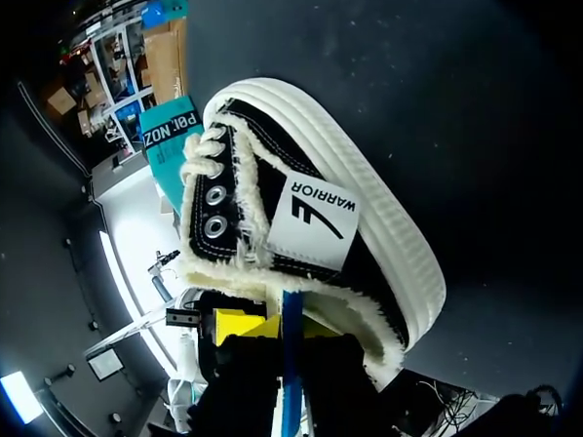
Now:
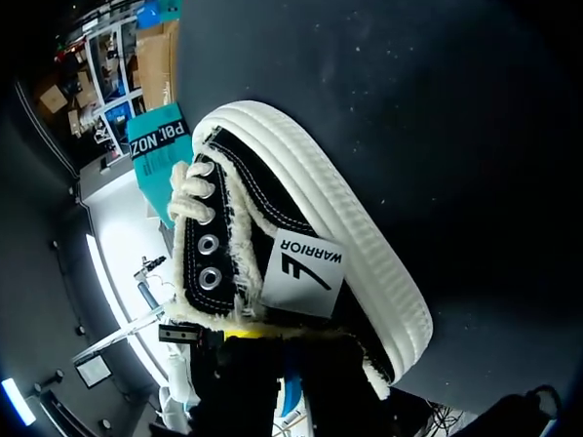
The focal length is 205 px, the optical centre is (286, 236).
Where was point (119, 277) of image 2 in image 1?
[133, 272]
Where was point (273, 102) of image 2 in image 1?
[282, 78]
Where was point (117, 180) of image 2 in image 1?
[130, 178]
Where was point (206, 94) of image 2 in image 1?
[217, 82]
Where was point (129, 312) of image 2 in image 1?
[142, 306]
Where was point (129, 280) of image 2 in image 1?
[143, 275]
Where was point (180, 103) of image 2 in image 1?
[192, 95]
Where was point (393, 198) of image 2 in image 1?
[399, 153]
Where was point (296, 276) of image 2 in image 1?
[307, 221]
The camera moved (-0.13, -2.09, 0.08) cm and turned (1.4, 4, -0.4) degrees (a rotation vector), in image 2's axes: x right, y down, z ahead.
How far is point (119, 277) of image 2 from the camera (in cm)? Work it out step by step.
Match in image 1: (133, 272)
Lens distortion: too large to triangulate
Estimated depth ≈ 205.6 cm
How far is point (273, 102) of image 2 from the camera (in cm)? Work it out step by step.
Match in image 1: (282, 78)
Lens distortion: too large to triangulate
Estimated depth ≈ 13.0 cm
